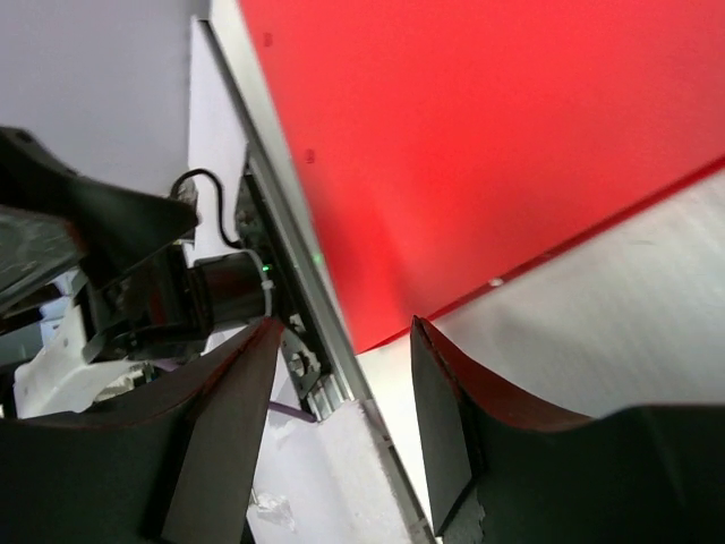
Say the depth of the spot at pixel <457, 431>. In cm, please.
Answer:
8.1 cm
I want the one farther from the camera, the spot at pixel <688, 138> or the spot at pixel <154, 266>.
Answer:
the spot at pixel <154, 266>
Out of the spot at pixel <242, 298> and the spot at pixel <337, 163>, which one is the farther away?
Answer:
the spot at pixel <242, 298>
